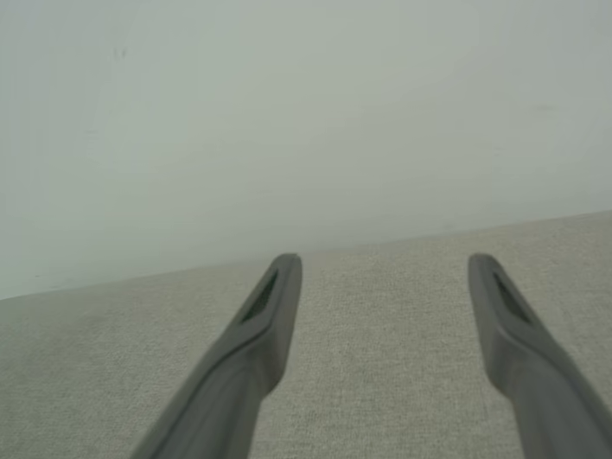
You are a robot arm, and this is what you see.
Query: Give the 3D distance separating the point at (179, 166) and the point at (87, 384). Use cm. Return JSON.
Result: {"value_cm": 39.0}
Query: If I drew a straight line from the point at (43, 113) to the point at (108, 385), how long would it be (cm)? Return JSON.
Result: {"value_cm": 51.8}
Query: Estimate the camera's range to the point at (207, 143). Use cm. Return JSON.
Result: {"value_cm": 65.4}
